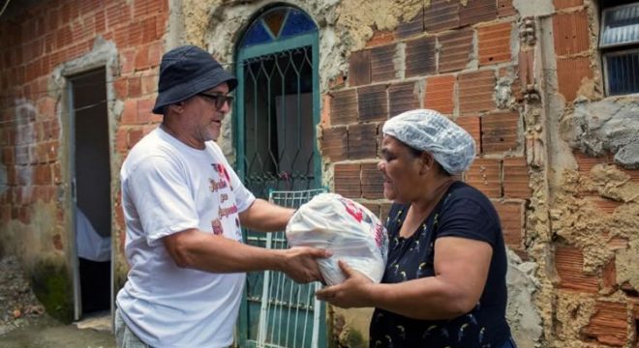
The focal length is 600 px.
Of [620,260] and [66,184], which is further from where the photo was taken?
[66,184]

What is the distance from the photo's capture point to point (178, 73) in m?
2.16

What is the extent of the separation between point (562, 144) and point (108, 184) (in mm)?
5492

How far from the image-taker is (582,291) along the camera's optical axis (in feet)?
8.68

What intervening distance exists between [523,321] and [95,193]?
5323 mm

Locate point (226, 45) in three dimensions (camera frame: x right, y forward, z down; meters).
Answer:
(-0.69, 4.45, -0.95)

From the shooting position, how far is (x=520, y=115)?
2812 millimetres

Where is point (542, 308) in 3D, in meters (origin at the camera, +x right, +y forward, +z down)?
(1.02, 2.74, 0.62)

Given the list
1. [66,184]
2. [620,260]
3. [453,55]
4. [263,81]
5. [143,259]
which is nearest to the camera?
[143,259]

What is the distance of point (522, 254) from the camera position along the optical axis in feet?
9.22

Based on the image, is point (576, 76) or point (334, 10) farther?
point (334, 10)

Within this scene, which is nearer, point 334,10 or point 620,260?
point 620,260

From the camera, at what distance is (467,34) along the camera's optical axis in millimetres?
3039

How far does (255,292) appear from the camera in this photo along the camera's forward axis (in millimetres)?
4359

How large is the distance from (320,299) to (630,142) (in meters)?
1.48

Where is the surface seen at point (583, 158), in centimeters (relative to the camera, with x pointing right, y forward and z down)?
(116, 264, -7)

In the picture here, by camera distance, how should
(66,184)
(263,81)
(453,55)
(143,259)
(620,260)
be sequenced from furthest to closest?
(66,184) > (263,81) > (453,55) > (620,260) > (143,259)

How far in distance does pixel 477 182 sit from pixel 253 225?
1.15 metres

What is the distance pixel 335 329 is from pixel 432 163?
2.04 metres

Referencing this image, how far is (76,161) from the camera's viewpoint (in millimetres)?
6414

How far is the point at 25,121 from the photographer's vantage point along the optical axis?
6703mm

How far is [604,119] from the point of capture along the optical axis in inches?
101

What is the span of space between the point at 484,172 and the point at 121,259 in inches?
139
